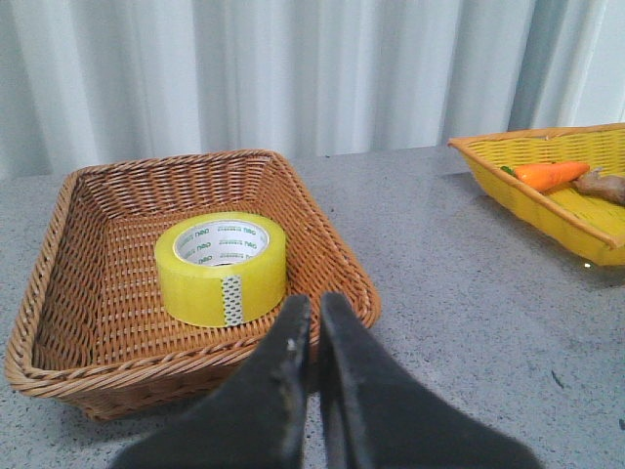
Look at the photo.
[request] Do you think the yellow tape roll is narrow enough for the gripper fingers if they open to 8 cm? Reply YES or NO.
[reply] NO
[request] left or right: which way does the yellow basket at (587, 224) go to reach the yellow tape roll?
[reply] left
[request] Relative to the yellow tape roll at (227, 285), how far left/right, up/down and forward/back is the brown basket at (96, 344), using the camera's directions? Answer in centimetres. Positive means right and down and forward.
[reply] -9.8, 4.3, -0.4
